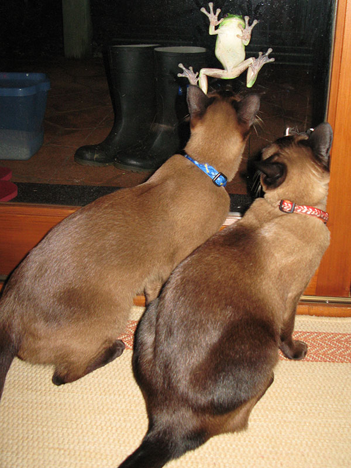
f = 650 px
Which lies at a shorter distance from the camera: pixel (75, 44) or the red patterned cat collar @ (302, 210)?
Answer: red patterned cat collar @ (302, 210)
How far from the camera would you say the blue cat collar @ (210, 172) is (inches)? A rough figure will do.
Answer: 44
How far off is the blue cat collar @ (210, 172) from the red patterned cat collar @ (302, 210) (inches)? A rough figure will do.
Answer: 7
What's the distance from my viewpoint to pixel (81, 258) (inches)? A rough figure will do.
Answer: 40
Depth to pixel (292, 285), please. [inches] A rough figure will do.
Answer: 40
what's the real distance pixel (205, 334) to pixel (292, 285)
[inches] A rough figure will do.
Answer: 8
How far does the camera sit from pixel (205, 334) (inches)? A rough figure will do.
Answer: 36
